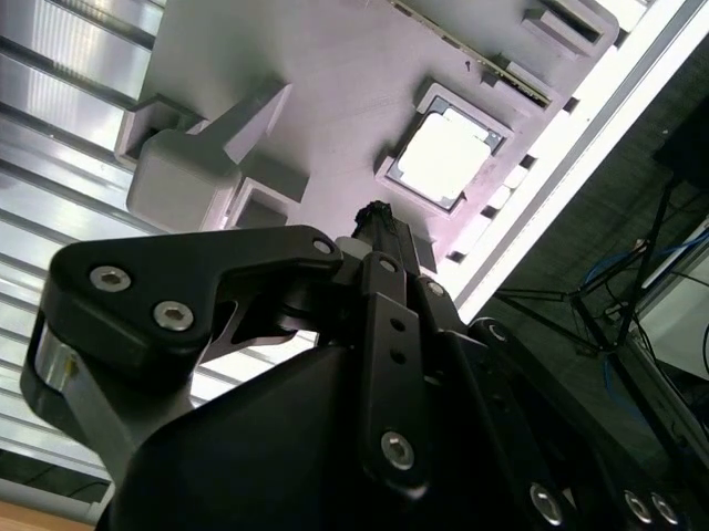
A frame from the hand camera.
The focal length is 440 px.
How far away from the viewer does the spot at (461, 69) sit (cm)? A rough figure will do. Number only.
24
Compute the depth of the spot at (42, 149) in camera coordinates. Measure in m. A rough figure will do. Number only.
0.28
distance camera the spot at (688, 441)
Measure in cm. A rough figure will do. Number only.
97
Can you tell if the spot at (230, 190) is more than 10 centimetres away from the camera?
Yes
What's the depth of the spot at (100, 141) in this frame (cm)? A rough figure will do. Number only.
28
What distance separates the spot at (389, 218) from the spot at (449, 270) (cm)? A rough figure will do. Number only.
17
